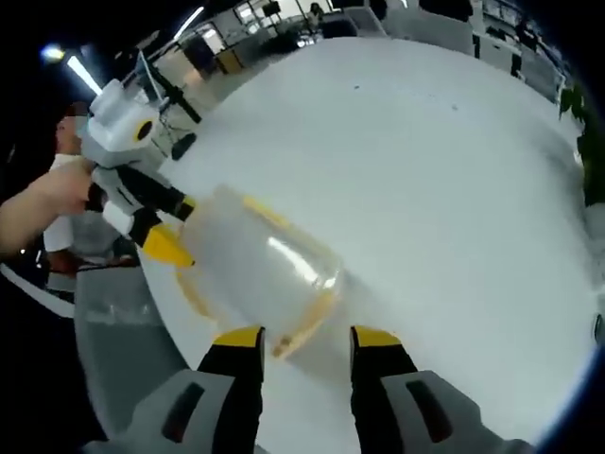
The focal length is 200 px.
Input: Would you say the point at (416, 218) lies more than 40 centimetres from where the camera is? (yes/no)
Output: No.
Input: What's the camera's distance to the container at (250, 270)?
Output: 23.9 centimetres.
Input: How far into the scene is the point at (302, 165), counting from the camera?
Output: 28.3 centimetres.
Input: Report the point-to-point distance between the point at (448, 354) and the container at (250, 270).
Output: 24.5 centimetres.
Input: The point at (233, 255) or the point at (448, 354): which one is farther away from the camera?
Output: The point at (233, 255).
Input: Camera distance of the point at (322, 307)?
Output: 19.3 centimetres.
